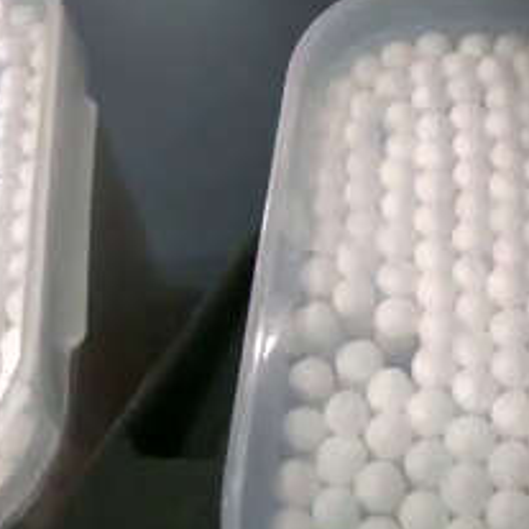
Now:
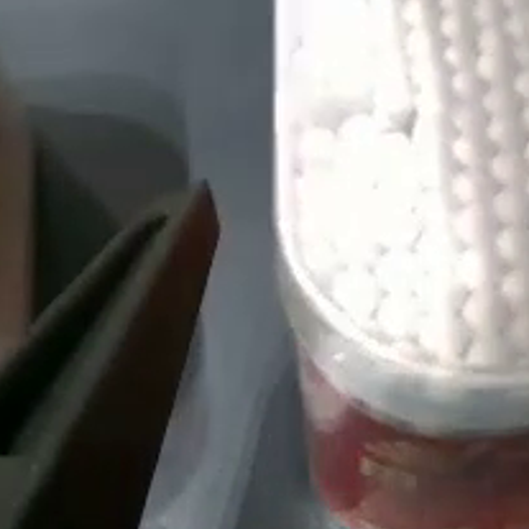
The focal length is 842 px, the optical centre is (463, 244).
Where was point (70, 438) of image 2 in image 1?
on the gripper
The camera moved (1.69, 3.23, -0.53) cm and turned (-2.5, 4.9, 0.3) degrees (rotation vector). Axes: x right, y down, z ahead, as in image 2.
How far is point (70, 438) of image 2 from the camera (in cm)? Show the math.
Match in image 1: it moves with the camera, so can't triangulate
Depth by eye ≈ 8.0 cm
